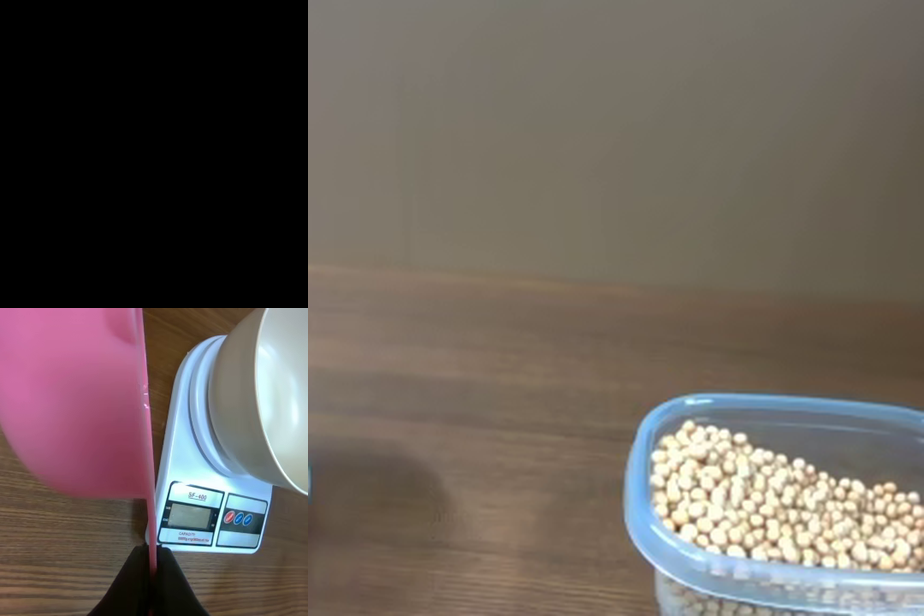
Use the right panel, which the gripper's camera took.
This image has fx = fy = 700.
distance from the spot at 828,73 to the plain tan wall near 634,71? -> approx. 15.5 centimeters
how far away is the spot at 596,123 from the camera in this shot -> approx. 57.5 centimeters
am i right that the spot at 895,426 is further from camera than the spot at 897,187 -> no
